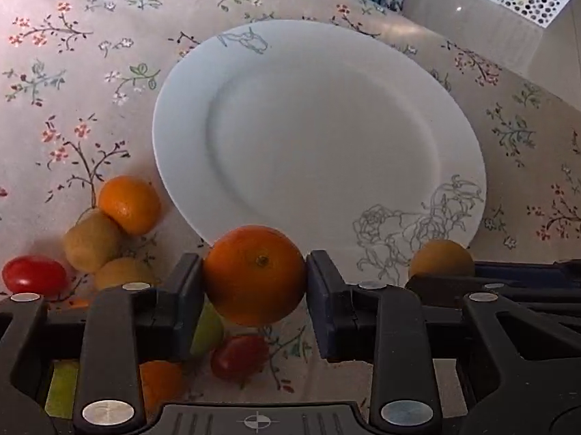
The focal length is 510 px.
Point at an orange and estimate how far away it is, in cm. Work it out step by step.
Pixel: (256, 275)
Opposite edges: (232, 230), (276, 319)
Apparent size = sqrt((276 - 232)**2 + (319 - 230)**2) = 99 px
Actual size ~ 2.9 cm
Distance = focal length * actual size / apparent size = 510 * 2.9 / 99 = 14.9 cm
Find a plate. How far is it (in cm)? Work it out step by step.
Pixel: (309, 130)
Opposite edges: (156, 101), (486, 194)
Apparent size = sqrt((486 - 156)**2 + (194 - 101)**2) = 343 px
Actual size ~ 20.3 cm
Distance = focal length * actual size / apparent size = 510 * 20.3 / 343 = 30.2 cm
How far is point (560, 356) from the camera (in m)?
0.072
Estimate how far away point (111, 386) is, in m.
0.067
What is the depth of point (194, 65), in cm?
31.1
